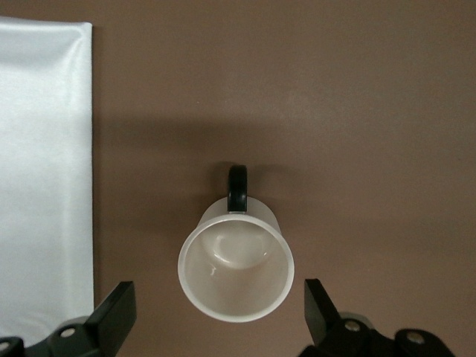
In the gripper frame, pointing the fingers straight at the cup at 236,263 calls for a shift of 9 millimetres to the right and 51 millimetres down.
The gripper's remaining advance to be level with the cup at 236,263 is 150 millimetres.
